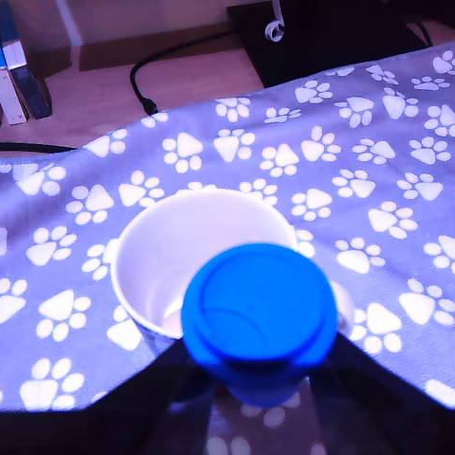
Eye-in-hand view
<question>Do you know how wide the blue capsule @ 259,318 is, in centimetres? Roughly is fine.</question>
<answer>~3 cm</answer>
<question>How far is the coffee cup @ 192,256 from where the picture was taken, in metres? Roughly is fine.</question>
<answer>~0.23 m</answer>
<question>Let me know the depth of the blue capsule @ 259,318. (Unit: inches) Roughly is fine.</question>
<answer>~4 in</answer>
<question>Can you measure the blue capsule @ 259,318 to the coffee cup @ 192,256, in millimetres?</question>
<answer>~145 mm</answer>
